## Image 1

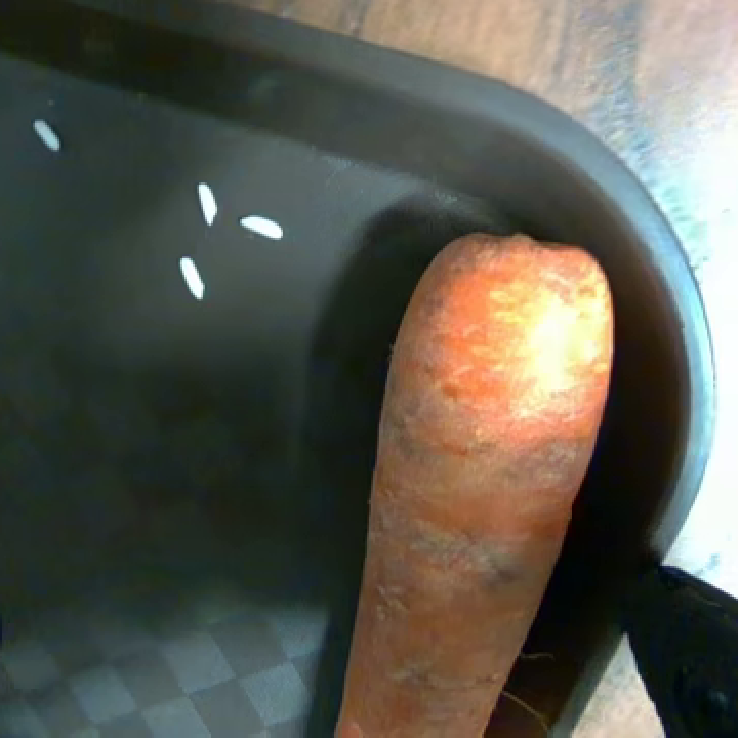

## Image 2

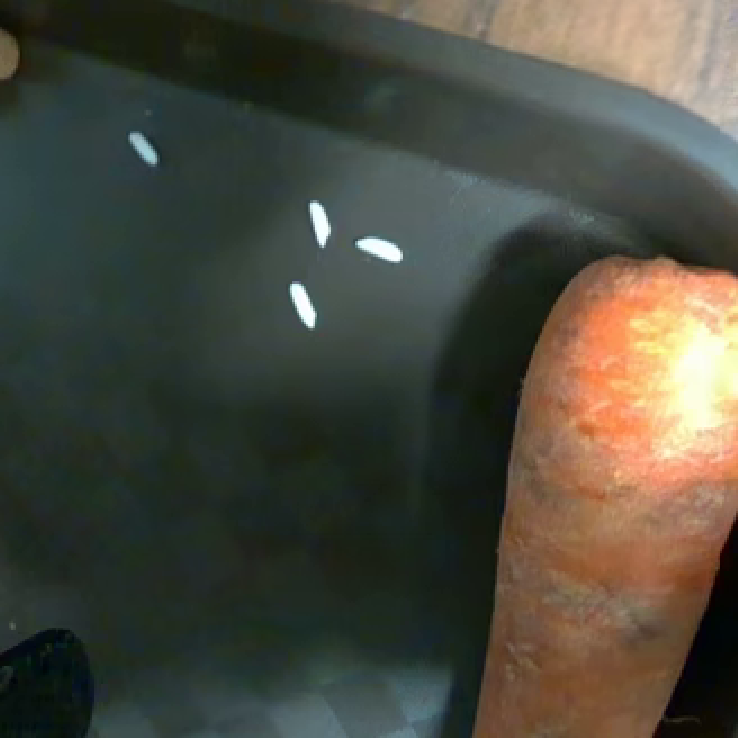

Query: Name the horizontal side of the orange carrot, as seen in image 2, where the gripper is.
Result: Left
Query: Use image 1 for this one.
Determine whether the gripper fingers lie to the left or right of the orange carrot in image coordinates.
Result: Left
